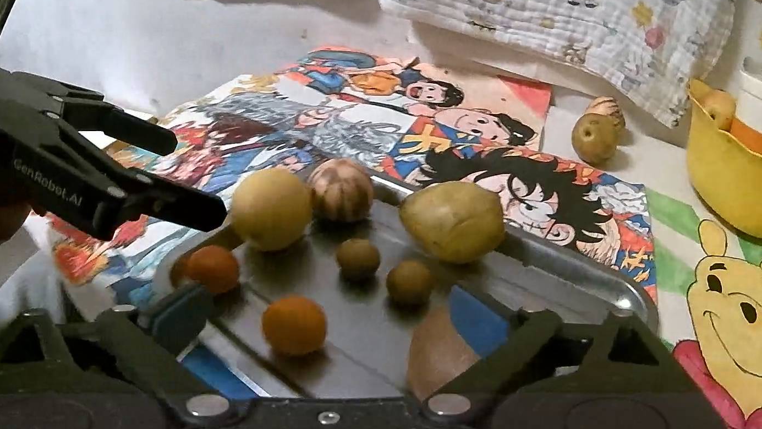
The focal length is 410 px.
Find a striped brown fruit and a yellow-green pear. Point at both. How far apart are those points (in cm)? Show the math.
Striped brown fruit: at (340, 189), depth ~ 29.8 cm
Yellow-green pear: at (454, 221), depth ~ 25.0 cm
Gap in the image plane ~ 7.4 cm
Depth gap = 29.8 - 25.0 = 4.8 cm
Straight-line distance = sqrt(gap in the image plane**2 + depth gap**2) = sqrt(7.4**2 + 4.8**2) = 8.8 cm
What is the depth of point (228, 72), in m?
0.821
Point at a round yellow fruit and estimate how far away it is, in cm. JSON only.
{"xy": [273, 208], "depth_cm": 27.0}
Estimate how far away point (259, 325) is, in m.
0.241
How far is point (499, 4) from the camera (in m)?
0.446
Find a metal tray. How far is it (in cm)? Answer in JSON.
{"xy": [595, 265], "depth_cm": 24.3}
